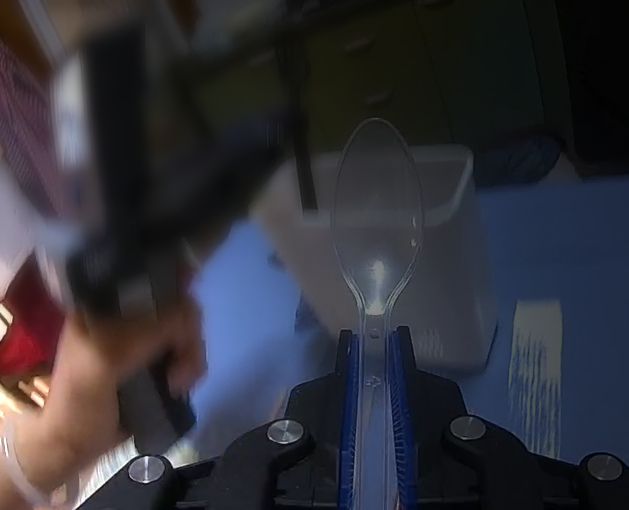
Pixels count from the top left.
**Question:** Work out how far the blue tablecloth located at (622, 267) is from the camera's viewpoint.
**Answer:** about 0.31 m

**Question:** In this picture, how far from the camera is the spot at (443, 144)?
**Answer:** about 1.71 m

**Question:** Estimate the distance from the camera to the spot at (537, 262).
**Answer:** about 0.36 m

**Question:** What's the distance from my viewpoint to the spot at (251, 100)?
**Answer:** about 1.60 m

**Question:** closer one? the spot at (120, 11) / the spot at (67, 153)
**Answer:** the spot at (67, 153)

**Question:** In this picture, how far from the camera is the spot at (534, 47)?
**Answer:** about 1.37 m

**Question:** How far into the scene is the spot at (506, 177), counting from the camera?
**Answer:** about 1.60 m

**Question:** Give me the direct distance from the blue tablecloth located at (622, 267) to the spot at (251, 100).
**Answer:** about 1.50 m

